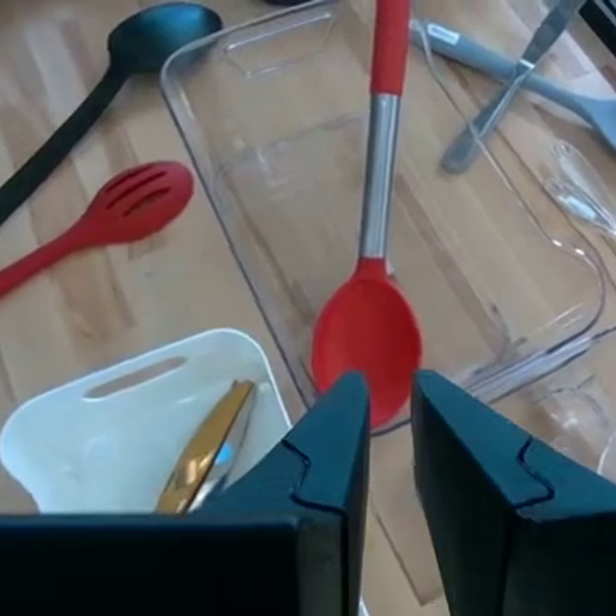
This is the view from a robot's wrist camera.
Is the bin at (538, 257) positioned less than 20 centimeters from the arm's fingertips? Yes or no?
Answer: No
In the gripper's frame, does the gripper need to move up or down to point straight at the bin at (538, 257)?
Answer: Down
